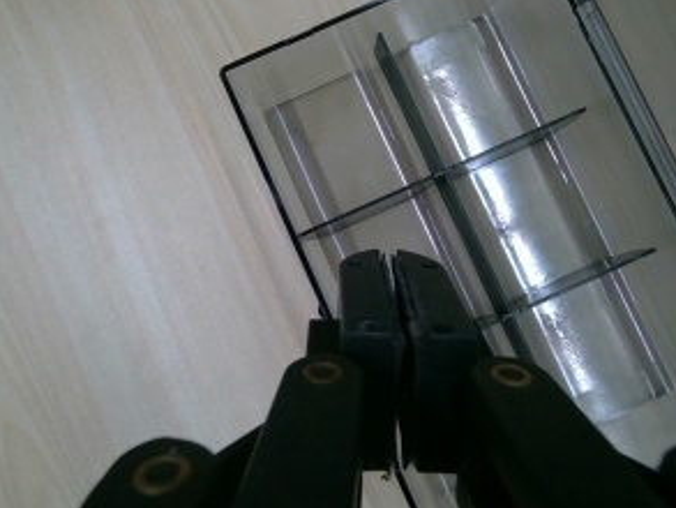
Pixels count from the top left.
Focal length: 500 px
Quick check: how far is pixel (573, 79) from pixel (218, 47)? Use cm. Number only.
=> 15.6
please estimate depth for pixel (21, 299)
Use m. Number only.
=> 0.214
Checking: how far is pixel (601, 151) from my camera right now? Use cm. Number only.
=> 21.3
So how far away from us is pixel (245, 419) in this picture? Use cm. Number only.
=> 20.9
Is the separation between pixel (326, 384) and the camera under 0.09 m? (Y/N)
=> Y
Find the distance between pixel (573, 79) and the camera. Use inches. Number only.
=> 8.5
